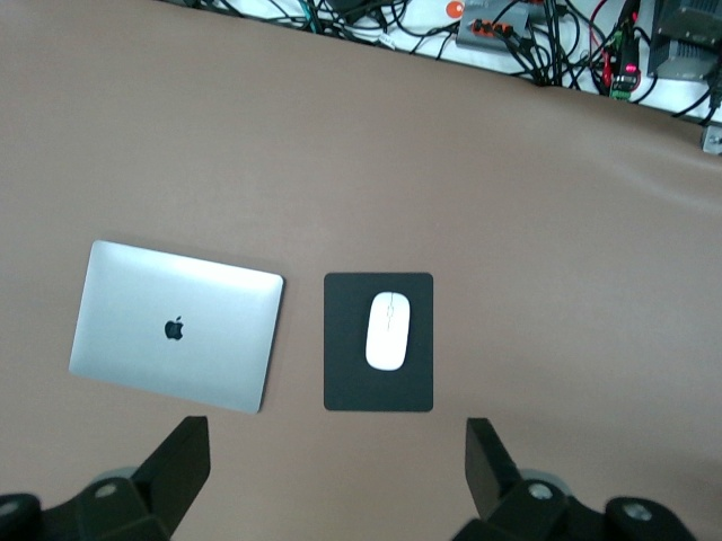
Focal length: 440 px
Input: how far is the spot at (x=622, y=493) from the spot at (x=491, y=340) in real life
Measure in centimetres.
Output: Roughly 29.3 cm.
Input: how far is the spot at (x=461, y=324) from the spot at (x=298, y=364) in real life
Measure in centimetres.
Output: Roughly 25.4 cm.
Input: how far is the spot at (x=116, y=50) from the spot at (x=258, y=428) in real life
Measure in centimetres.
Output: Roughly 63.5 cm.
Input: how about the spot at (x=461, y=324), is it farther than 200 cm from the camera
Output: no
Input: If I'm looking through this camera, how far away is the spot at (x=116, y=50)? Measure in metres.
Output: Somewhere near 0.686 m.
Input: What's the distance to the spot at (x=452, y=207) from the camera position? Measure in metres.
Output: Roughly 0.659 m.
